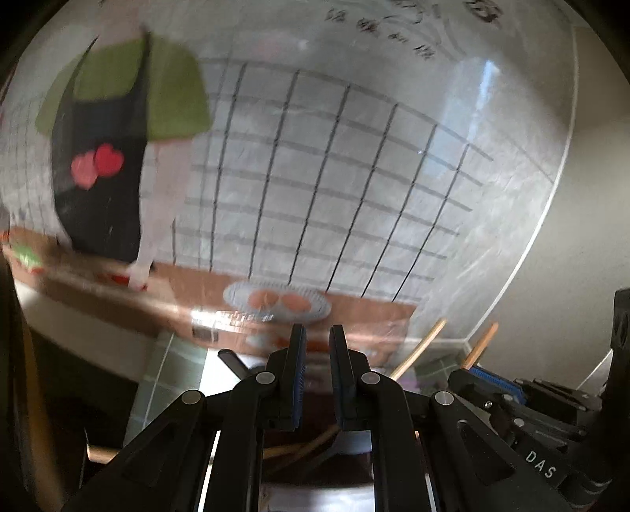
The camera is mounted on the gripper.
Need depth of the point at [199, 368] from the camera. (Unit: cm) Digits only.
24.3
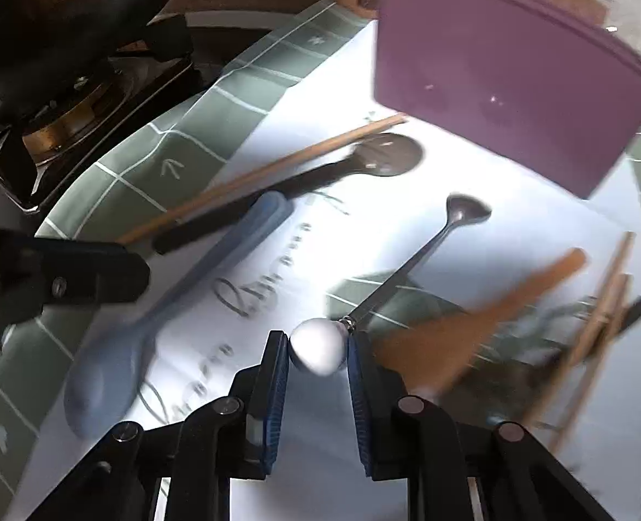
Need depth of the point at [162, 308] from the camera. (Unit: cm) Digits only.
14.3
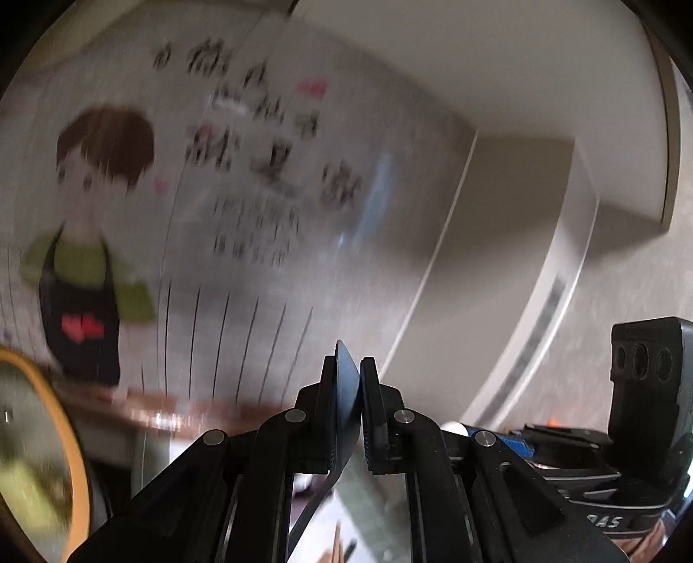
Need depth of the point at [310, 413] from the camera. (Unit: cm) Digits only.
8.5
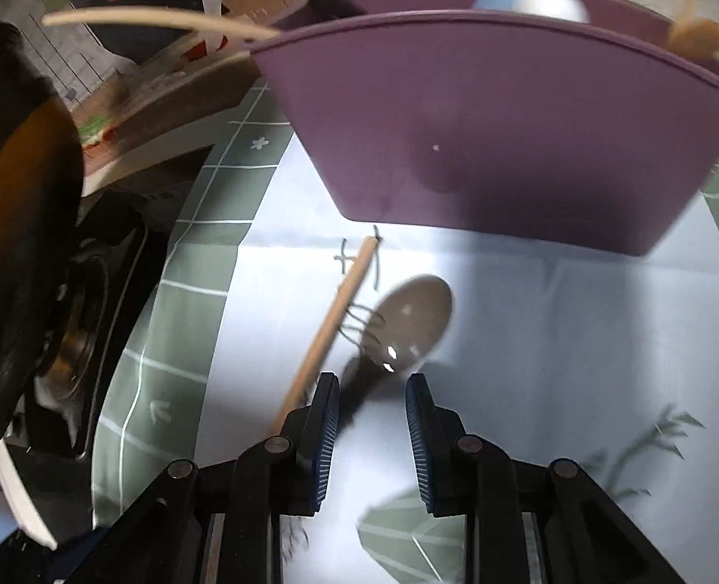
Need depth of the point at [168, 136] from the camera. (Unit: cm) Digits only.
31.2
